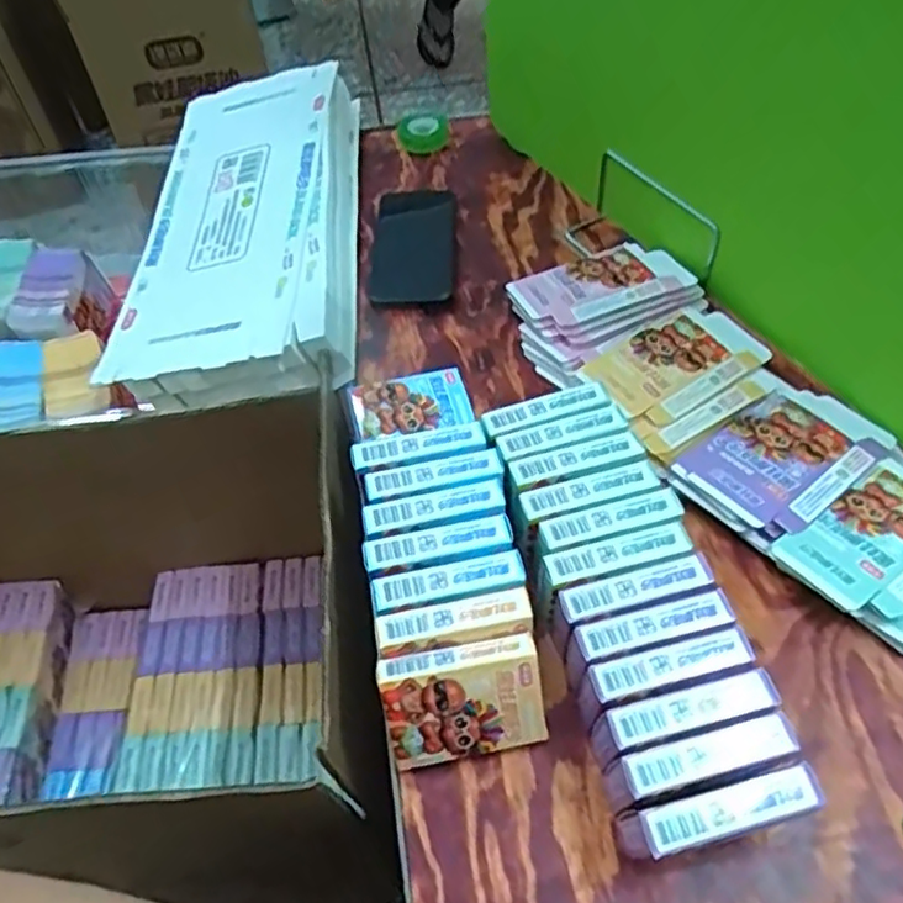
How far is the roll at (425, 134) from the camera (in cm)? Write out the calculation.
Edges: (396, 133), (449, 133)
Real size ~ 6.0 cm
Apparent size = 449 - 396 = 53 px
Focal length ~ 760 px
Distance = focal length * real size / apparent size = 760 * 6.0 / 53 = 86.0 cm
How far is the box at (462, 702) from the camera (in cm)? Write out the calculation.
Edges: (384, 717), (541, 686)
Real size ~ 9.4 cm
Apparent size = sqrt((541 - 384)**2 + (717 - 686)**2) = 160 px
Distance = focal length * real size / apparent size = 760 * 9.4 / 160 = 44.6 cm
